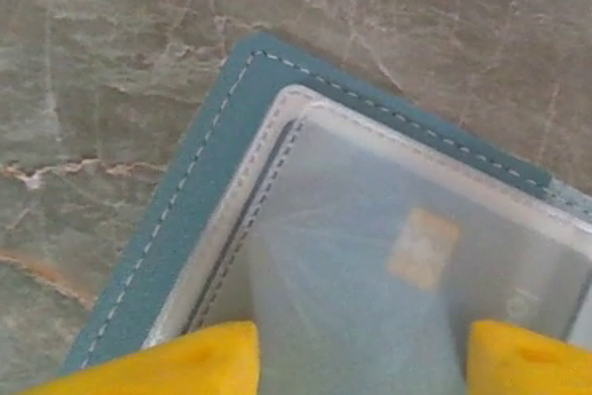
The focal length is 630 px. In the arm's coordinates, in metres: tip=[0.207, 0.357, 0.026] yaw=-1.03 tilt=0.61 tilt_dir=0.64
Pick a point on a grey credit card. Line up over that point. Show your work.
Grey credit card: pixel (486, 273)
Where the gripper would land: (371, 338)
Error right in the picture ≈ 0.019 m
Error up in the picture ≈ 0.011 m
Picture right, in the arm's axes = (cos(yaw), sin(yaw)) = (cos(-1.03), sin(-1.03)) = (0.515, -0.857)
Picture up, in the arm's axes = (-sin(yaw), cos(yaw)) = (0.857, 0.515)
Move = error right * picture right + error up * picture up = 0.019 * (0.515, -0.857) + 0.011 * (0.857, 0.515) = (0.019, -0.011) m
New position = tip + move = (0.207, 0.357) + (0.019, -0.011) = (0.226, 0.346) m
Distance to move = sqrt(0.019^2 + (-0.011)^2) = 0.022 m
Lined up already (within 0.02 m)? 0.022 >= 0.02, so no
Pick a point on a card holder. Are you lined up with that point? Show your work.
Card holder: pixel (175, 220)
Where the gripper would land: (371, 338)
Error right in the picture ≈ -0.034 m
Error up in the picture ≈ 0.019 m
Picture right, in the arm's axes = (cos(yaw), sin(yaw)) = (cos(-1.03), sin(-1.03)) = (0.515, -0.857)
Picture up, in the arm's axes = (-sin(yaw), cos(yaw)) = (0.857, 0.515)
Move = error right * picture right + error up * picture up = -0.034 * (0.515, -0.857) + 0.019 * (0.857, 0.515) = (-0.001, 0.039) m
New position = tip + move = (0.207, 0.357) + (-0.001, 0.039) = (0.206, 0.396) m
Distance to move = sqrt((-0.001)^2 + 0.039^2) = 0.039 m
Lined up (within 0.02 m)? 0.039 >= 0.02, so no
